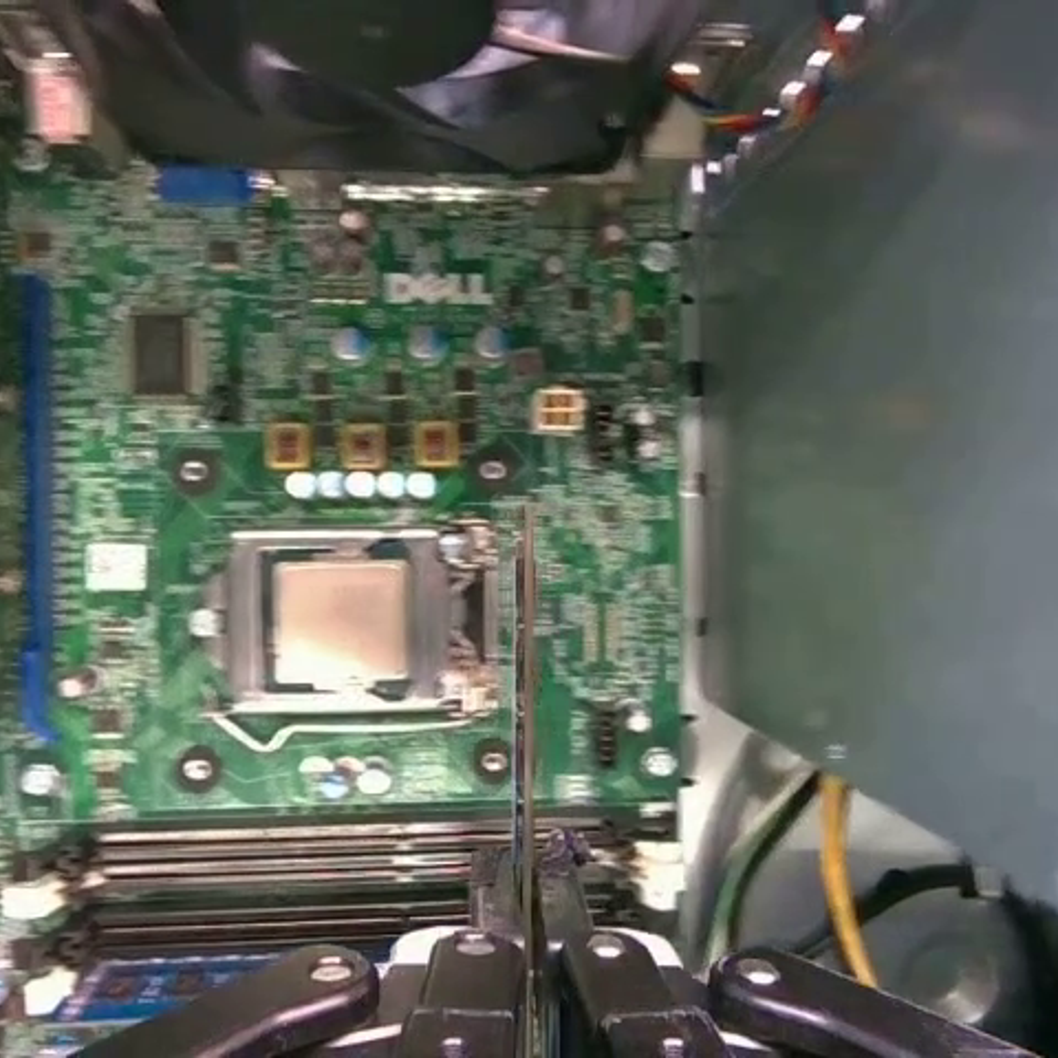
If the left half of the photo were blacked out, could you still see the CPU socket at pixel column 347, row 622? No
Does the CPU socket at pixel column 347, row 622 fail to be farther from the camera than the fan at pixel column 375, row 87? No
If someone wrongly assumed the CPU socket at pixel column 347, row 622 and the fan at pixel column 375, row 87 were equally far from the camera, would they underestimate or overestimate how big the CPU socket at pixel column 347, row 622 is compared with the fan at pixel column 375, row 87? Underestimate
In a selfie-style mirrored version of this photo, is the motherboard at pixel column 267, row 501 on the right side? Yes
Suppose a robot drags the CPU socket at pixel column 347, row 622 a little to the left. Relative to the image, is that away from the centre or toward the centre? Away from the centre
